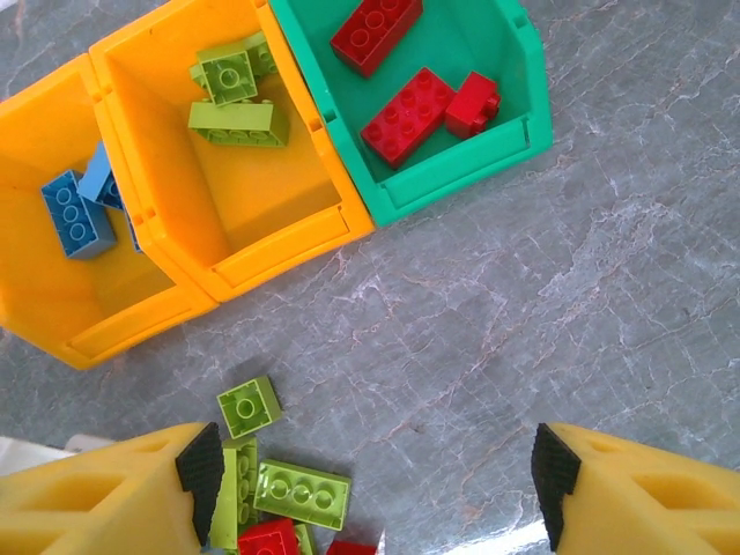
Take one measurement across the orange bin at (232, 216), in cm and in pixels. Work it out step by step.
Physical span ≈ 13.0 cm
Edge pixels: (120, 188), (310, 98)
Apparent span = √((310 − 120)² + (188 − 98)²) = 210 px
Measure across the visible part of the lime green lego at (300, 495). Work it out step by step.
Physical span ≈ 3.6 cm
Edge pixels: (295, 518), (308, 468)
Apparent span = √((308 − 295)² + (518 − 468)²) = 52 px
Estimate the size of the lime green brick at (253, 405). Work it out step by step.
Physical span ≈ 3.7 cm
Edge pixels: (224, 417), (275, 397)
Apparent span = √((275 − 224)² + (417 − 397)²) = 55 px
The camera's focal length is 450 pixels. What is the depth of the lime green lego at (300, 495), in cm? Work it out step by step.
Distance = focal length × physical span / apparent span = 450 × 3.6 / 52 = 31.2 cm
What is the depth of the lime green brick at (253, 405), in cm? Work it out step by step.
Distance = focal length × physical span / apparent span = 450 × 3.7 / 55 = 30.3 cm
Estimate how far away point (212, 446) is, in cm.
8.9
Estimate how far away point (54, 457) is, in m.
0.239
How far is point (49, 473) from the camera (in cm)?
6.9
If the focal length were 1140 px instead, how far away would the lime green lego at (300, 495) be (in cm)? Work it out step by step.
Distance = focal length × physical span / apparent span = 1140 × 3.6 / 52 = 78.9 cm
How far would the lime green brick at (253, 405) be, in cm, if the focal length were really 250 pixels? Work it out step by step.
Distance = focal length × physical span / apparent span = 250 × 3.7 / 55 = 16.8 cm
